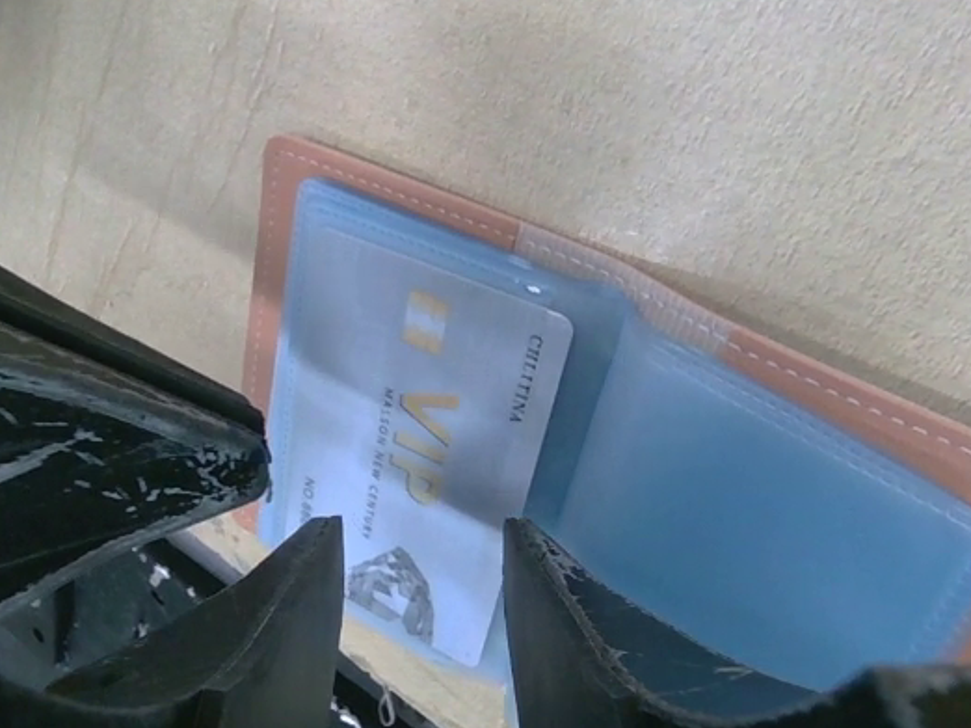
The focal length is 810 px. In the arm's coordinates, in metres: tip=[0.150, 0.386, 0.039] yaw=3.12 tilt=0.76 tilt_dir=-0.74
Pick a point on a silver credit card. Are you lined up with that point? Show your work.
Silver credit card: at (430, 391)
Going straight down, the gripper lands at: (468, 509)
Gap right in the image ~ -0.007 m
Gap up in the image ~ 0.023 m
Image right, in the arm's axes = (cos(yaw), sin(yaw)) = (cos(3.12), sin(3.12)) = (-1.000, 0.022)
Image up, in the arm's axes = (-sin(yaw), cos(yaw)) = (-0.022, -1.000)
Move = gap right * image right + gap up * image up = -0.007 * (-1.000, 0.022) + 0.023 * (-0.022, -1.000) = (0.006, -0.023) m
Goal = tip + move = (0.150, 0.386) + (0.006, -0.023) = (0.156, 0.363) m
Distance to move = sqrt(0.006**2 + (-0.023)**2) = 0.024 m
Lined up (within 0.02 m)? 0.024 >= 0.02, so no
